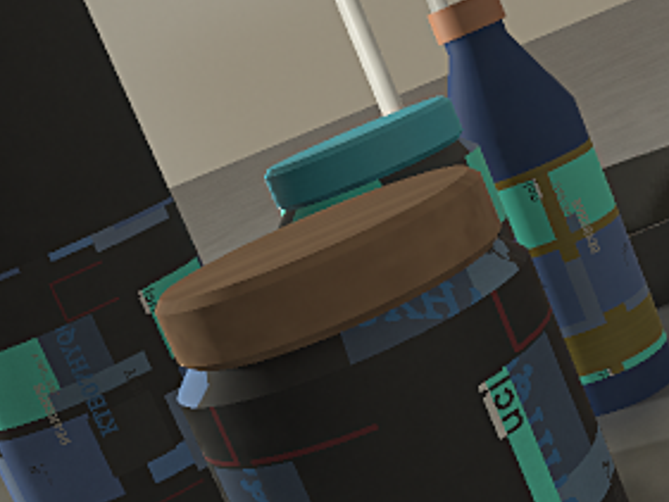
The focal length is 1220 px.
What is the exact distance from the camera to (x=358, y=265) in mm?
213

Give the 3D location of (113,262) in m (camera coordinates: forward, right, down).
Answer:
(0.369, -0.066, 0.004)

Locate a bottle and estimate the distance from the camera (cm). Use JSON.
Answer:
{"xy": [555, 203], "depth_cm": 48.5}

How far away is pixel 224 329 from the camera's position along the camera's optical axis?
8.67 inches

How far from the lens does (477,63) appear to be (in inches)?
19.33

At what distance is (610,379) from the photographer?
496 millimetres

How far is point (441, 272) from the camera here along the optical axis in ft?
0.719

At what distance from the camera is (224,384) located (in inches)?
8.87

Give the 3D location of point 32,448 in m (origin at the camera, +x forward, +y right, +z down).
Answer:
(0.373, -0.092, 0.060)

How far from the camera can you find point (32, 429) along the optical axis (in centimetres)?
37.1

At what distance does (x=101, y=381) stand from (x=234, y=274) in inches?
5.85

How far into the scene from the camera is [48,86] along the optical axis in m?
0.365
